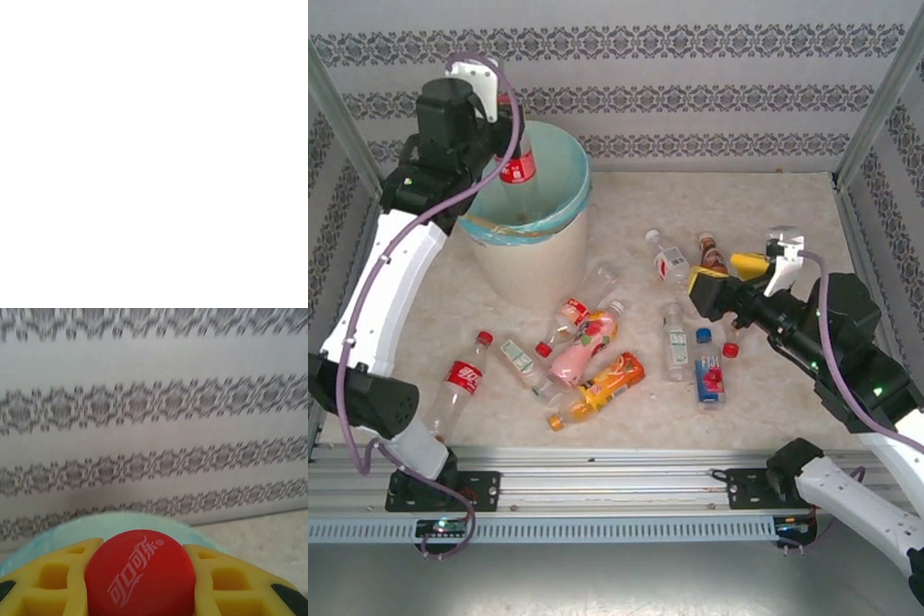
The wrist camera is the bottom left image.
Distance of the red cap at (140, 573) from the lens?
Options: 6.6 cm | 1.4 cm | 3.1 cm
6.6 cm

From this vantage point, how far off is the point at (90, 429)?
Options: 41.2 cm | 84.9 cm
41.2 cm

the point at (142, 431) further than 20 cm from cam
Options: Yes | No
Yes

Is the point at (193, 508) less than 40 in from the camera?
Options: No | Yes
Yes

